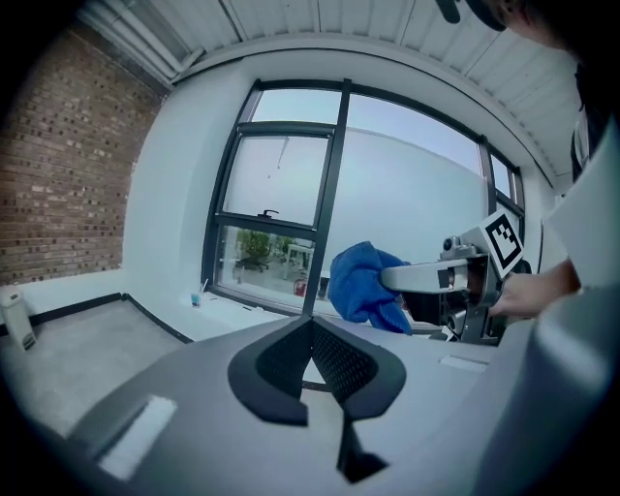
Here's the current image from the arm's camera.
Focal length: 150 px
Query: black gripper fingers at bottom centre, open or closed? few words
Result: Closed, tips together
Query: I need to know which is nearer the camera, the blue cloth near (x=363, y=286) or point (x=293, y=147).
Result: the blue cloth near (x=363, y=286)
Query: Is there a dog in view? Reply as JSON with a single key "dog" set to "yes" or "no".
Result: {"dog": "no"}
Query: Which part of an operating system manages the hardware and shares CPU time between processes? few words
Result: The kernel
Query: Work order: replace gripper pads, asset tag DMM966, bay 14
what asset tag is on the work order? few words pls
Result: DMM966
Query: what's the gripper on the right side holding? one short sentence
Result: It is holding a blue cloth.
